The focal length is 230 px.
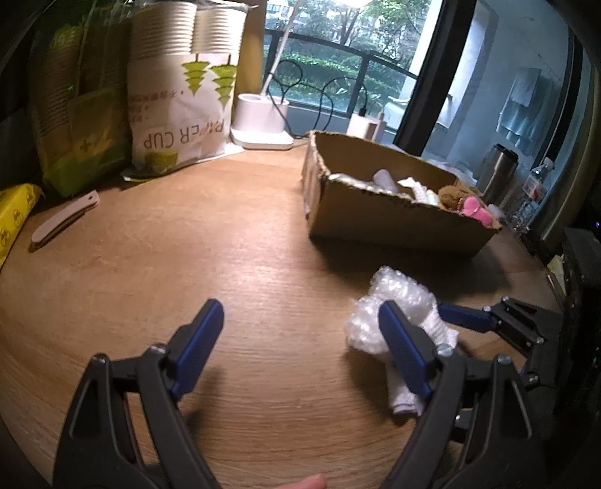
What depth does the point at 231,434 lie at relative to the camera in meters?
0.090

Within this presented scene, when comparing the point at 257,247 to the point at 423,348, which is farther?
the point at 257,247

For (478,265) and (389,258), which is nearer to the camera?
(389,258)

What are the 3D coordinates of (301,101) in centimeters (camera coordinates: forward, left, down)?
(166.8, -2.8, -118.0)

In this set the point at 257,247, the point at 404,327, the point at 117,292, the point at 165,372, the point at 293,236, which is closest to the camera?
the point at 165,372

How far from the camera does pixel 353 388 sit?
12.5cm

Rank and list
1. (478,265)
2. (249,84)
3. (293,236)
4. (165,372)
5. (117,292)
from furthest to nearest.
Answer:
(249,84) → (478,265) → (293,236) → (117,292) → (165,372)

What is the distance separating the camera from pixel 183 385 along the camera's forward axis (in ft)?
0.202

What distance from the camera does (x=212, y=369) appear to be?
0.377 feet

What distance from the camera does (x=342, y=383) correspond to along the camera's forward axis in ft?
0.416

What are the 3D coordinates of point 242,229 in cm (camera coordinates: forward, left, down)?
(20.5, 5.1, -1.2)

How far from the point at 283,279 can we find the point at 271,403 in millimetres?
93

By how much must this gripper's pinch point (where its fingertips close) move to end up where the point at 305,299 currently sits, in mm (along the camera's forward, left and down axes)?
(38, -6, 8)

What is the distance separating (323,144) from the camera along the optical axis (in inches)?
10.63

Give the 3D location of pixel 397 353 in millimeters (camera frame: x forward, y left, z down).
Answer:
(87, -44, 49)

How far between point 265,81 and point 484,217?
397 mm

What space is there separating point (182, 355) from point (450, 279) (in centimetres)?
26.8

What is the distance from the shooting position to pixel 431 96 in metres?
0.433

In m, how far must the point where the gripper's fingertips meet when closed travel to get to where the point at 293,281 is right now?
0.048

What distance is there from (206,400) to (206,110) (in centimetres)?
27.9

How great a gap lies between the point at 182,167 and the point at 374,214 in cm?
23.5

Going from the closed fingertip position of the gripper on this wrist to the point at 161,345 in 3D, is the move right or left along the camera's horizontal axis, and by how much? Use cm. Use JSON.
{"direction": "left", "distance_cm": 5.2}

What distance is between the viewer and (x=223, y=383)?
11.1 cm

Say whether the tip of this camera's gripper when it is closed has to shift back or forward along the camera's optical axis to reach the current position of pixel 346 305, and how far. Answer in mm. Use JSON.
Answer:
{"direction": "forward", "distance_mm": 43}

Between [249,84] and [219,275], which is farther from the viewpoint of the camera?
[249,84]

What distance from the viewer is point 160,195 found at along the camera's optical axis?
21.1 cm

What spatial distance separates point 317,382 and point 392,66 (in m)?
2.166
